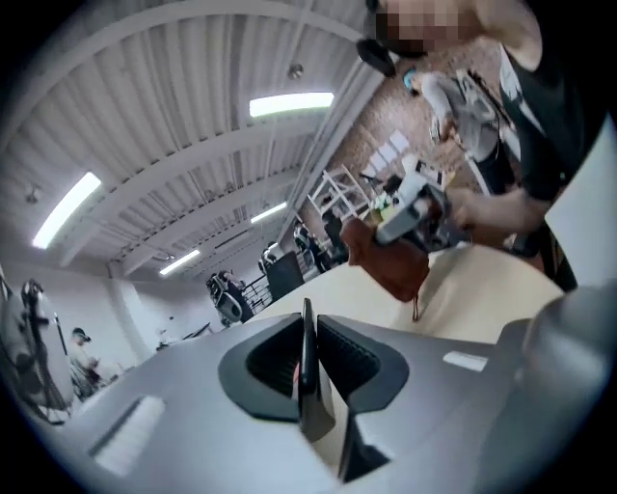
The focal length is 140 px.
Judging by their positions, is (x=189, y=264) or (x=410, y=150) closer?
(x=410, y=150)

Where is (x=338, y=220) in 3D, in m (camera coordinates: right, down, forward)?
(0.586, -0.438, 2.516)

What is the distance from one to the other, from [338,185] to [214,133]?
95.02 inches

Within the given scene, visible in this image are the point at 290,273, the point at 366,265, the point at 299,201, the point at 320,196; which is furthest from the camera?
the point at 299,201

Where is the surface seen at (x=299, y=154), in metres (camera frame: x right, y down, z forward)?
(-0.169, -2.402, 3.499)

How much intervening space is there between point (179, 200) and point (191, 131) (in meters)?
1.47

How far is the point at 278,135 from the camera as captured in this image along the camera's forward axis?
2.19 meters

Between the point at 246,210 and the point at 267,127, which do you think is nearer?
the point at 267,127

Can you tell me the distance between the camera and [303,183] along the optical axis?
4.32 m

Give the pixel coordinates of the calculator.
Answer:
(307, 341)

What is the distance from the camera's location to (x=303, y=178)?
13.197 feet

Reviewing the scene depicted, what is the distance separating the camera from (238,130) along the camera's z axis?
1826 millimetres

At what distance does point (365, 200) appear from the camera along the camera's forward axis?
2.90 meters

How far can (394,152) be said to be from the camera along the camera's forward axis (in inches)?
78.64

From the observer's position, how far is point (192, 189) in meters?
2.30

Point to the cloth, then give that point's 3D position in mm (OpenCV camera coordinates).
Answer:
(388, 262), at (117, 25, 190)

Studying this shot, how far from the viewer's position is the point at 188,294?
4386 millimetres

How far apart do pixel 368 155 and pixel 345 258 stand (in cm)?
202.4

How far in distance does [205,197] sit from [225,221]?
152.8 centimetres
